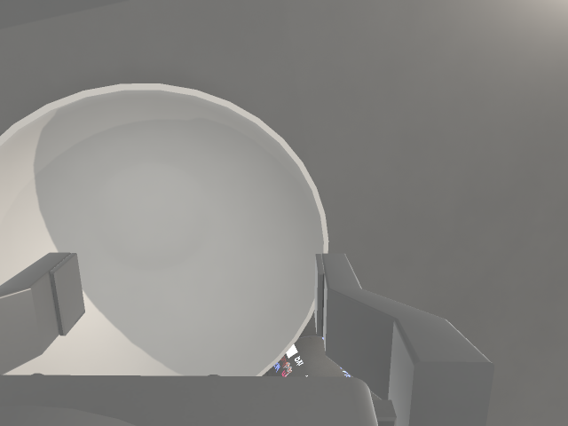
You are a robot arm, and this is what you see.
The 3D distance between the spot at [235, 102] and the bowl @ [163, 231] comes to 104 mm.
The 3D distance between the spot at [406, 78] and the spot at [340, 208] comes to 109 mm.
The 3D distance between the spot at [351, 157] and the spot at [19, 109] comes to 226 mm.
